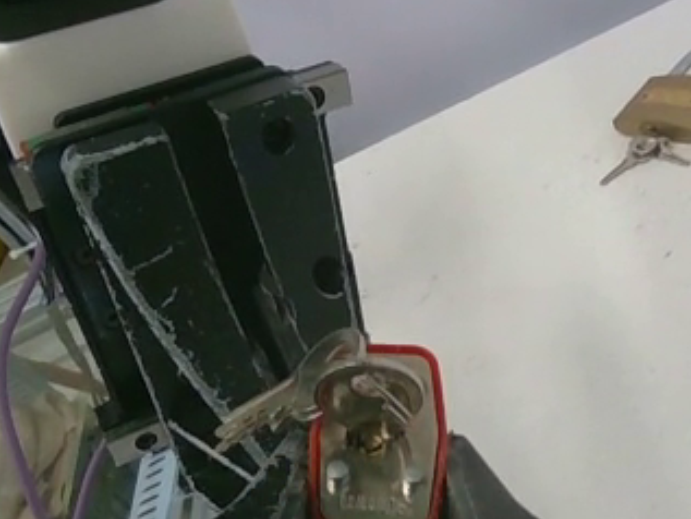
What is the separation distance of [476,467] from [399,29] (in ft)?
2.417

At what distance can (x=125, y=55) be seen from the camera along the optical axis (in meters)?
0.193

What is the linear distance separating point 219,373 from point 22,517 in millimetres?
874

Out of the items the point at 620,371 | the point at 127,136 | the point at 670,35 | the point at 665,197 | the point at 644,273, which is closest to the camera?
the point at 127,136

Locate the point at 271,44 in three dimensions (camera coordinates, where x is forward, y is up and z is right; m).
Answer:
(0.821, 0.198, -0.068)

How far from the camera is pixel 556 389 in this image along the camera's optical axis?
0.474m

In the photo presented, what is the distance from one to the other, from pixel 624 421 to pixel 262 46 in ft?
1.733

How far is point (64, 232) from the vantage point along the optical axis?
189mm

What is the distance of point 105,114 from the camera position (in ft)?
0.620

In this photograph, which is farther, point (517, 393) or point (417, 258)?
point (417, 258)

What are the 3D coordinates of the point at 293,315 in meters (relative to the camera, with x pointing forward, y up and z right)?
(0.192, -0.013, -0.012)

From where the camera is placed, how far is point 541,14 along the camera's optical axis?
808 millimetres

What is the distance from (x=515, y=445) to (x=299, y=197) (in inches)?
12.27

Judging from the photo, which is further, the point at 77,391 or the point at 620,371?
the point at 77,391

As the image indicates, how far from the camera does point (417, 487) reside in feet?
0.381

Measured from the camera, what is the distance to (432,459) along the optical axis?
0.118 metres

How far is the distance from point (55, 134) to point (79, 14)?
0.025m

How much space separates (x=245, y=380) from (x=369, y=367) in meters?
0.070

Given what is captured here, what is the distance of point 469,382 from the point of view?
0.513 meters

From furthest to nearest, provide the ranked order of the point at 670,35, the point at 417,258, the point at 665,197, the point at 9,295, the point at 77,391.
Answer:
the point at 77,391 → the point at 9,295 → the point at 670,35 → the point at 417,258 → the point at 665,197

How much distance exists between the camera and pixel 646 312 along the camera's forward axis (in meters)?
0.482

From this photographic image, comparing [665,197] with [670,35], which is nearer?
[665,197]

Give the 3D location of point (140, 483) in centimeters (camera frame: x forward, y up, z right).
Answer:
(60.8, -16.2, -14.8)
